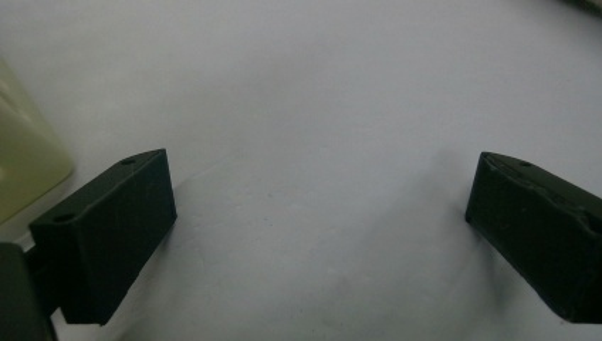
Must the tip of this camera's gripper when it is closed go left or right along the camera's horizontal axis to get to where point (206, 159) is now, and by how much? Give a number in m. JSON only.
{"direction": "left", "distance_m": 0.042}

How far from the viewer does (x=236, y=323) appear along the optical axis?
85mm

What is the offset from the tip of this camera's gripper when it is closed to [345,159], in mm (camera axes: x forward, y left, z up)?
(-6, -5, 6)

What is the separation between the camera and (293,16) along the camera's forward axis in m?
0.132

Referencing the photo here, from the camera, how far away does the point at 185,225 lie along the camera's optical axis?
0.312 ft

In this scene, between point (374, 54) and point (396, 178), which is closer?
point (396, 178)

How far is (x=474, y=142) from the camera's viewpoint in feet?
0.360

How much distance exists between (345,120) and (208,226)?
0.196 feet

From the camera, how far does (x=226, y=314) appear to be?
0.280 ft

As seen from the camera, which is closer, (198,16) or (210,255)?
(210,255)

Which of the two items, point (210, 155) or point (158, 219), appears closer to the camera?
point (158, 219)

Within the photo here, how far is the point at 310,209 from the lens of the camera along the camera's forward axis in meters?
0.098

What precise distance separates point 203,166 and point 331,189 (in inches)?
1.70

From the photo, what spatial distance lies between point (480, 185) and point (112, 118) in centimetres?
12.1

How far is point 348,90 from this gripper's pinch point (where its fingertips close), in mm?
34

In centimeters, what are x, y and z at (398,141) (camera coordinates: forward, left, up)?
(10.9, -3.4, 1.0)

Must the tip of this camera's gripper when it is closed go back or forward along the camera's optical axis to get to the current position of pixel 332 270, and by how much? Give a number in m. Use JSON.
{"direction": "back", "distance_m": 0.021}

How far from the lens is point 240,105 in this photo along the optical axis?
0.113m

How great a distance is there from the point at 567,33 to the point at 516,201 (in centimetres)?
11.4

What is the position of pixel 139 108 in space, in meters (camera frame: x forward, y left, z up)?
(0.112, 0.059, 0.023)

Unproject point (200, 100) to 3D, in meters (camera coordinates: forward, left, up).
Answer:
(0.114, 0.037, 0.026)

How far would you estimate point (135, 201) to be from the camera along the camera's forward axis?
0.231 feet

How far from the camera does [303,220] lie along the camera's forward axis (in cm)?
9.6

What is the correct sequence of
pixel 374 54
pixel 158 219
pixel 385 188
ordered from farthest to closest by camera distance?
pixel 374 54
pixel 385 188
pixel 158 219

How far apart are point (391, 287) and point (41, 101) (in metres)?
0.137

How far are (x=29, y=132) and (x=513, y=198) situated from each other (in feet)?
0.406

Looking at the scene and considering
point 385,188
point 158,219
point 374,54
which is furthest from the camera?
point 374,54
